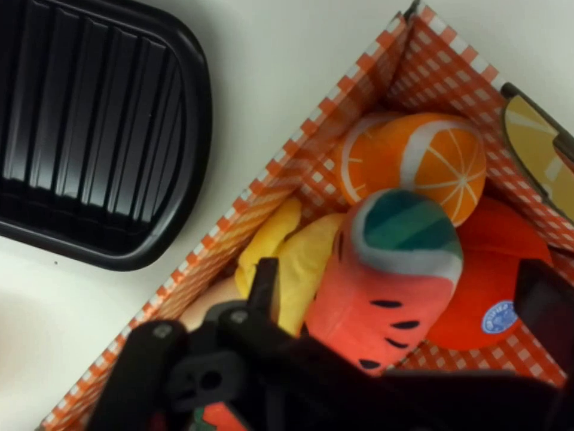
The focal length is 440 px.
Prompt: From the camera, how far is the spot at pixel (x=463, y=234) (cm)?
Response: 20.1 cm, roughly.

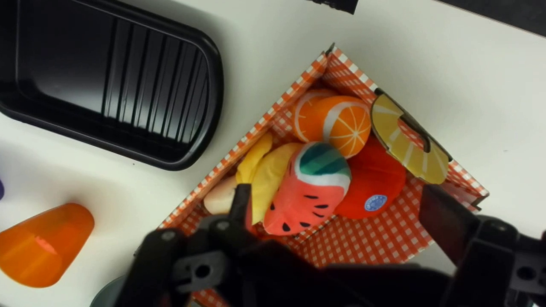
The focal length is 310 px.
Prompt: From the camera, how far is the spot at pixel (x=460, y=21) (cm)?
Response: 29.5 cm, roughly.

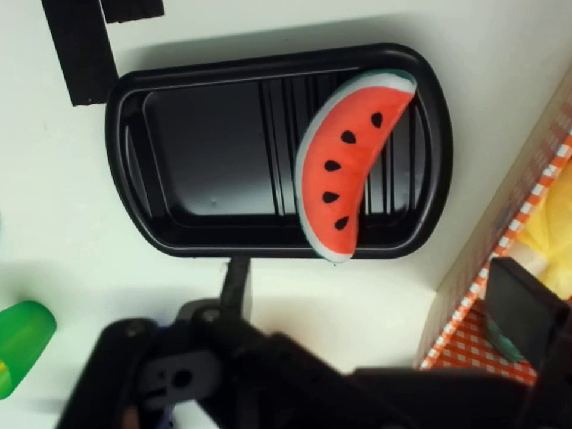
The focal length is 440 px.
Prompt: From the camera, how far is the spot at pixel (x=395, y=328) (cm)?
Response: 39.0 cm, roughly.

